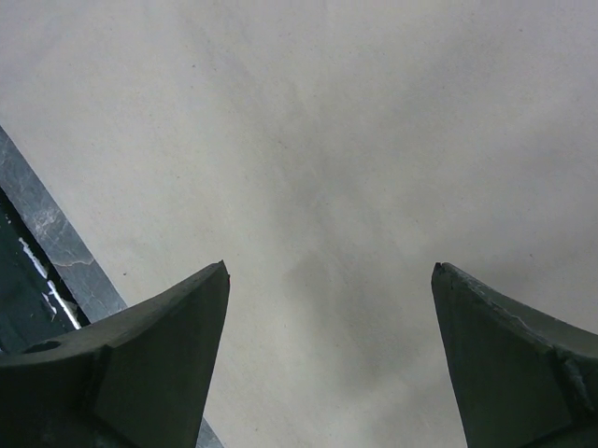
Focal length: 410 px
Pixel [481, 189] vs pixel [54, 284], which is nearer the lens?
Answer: It's pixel [481, 189].
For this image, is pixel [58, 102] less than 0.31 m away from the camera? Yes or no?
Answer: Yes
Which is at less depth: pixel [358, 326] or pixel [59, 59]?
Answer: Pixel [358, 326] is nearer.
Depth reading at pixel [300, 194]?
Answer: Estimated at 0.20 m.
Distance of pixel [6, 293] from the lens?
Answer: Somewhere near 0.26 m.
